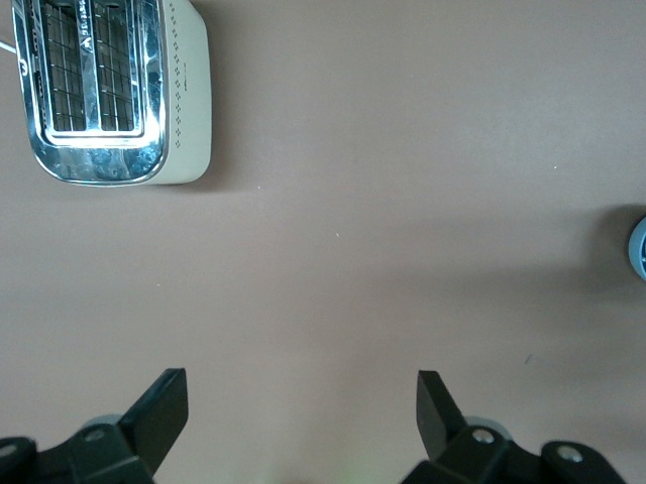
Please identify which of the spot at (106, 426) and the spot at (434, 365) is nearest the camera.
the spot at (106, 426)
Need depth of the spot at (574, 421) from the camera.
~652 mm
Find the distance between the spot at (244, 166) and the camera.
~587 mm
